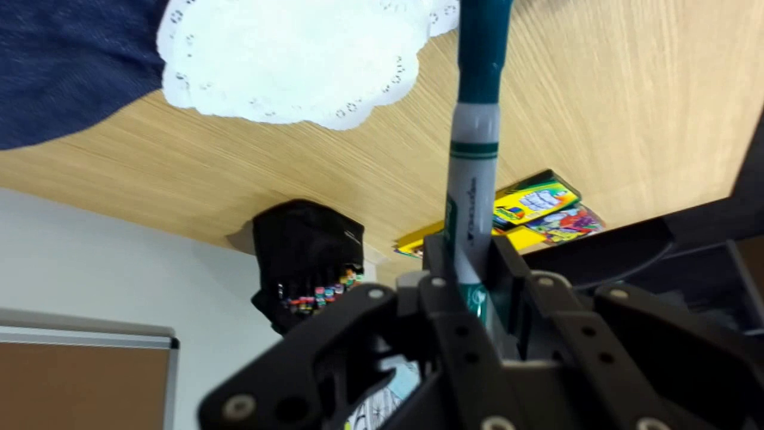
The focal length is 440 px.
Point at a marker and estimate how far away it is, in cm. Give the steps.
Location: (476, 187)
Edge pixels: (449, 157), (496, 161)
Span in pixels = sqrt((496 - 449)^2 + (161 - 157)^2) = 47 px
Actual span: about 1.7 cm
Distance = focal length * actual span / span in pixels = 440 * 1.7 / 47 = 15.9 cm
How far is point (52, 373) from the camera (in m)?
0.650
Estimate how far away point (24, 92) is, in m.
0.454
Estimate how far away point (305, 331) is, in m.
0.104
